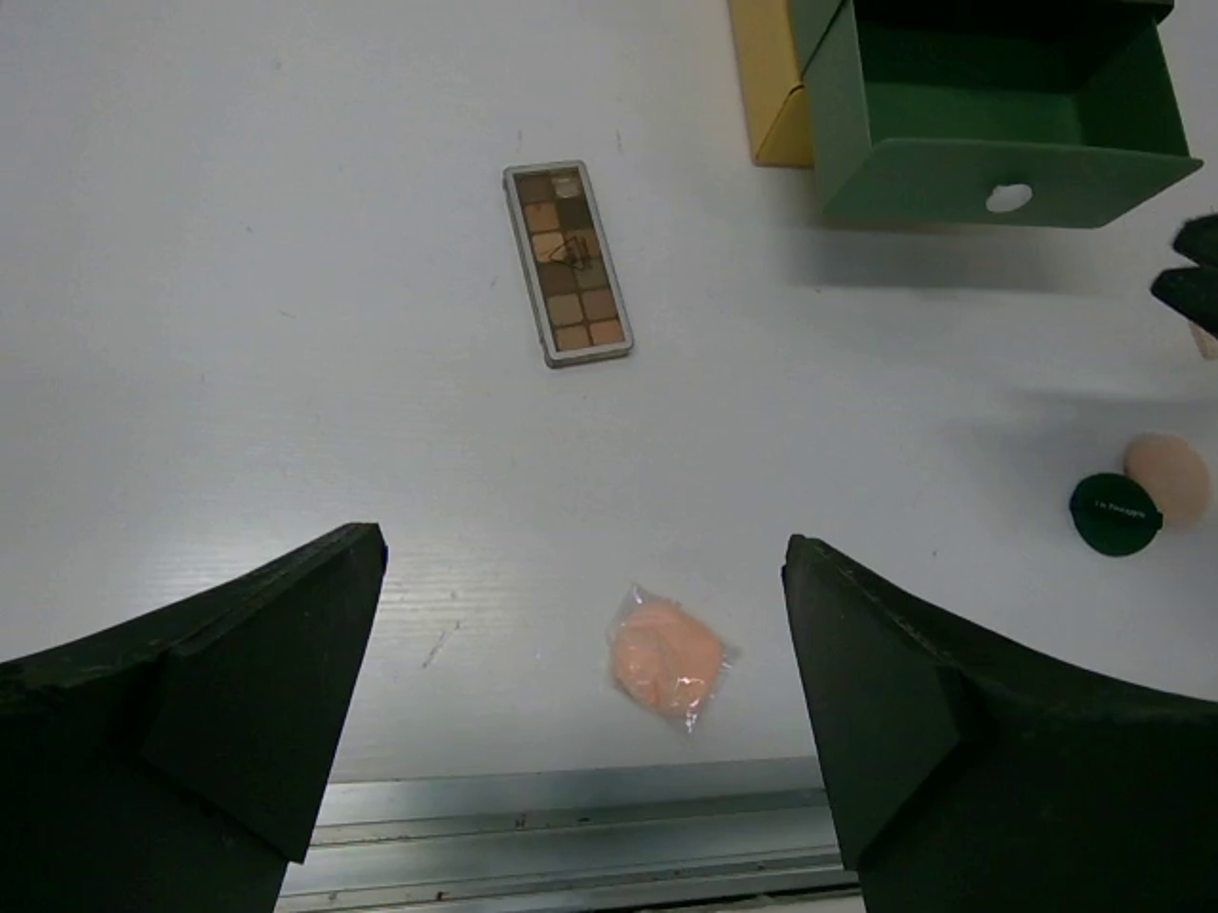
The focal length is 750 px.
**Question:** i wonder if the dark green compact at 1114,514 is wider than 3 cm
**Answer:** Yes

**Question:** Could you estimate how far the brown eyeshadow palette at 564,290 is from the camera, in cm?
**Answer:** 44.2 cm

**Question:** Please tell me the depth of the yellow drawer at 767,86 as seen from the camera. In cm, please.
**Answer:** 46.1 cm

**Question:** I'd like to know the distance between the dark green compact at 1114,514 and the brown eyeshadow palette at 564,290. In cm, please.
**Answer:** 36.6 cm

